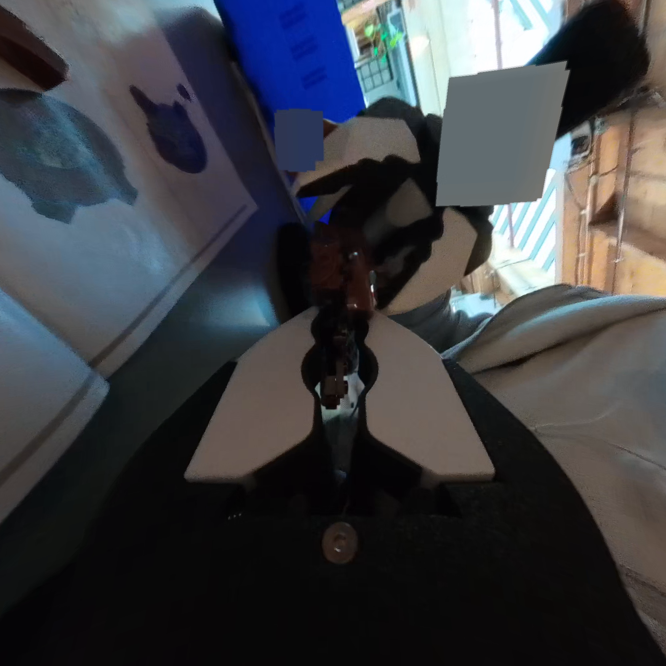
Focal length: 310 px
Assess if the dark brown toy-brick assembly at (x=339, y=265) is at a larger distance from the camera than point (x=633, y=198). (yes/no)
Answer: no
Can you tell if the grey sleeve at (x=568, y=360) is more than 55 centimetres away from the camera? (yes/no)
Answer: no
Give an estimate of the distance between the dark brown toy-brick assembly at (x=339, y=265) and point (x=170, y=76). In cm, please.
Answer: 19
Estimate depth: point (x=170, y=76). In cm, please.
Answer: 19
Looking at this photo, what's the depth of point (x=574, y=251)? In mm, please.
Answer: 3872
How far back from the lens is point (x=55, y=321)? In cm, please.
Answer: 9
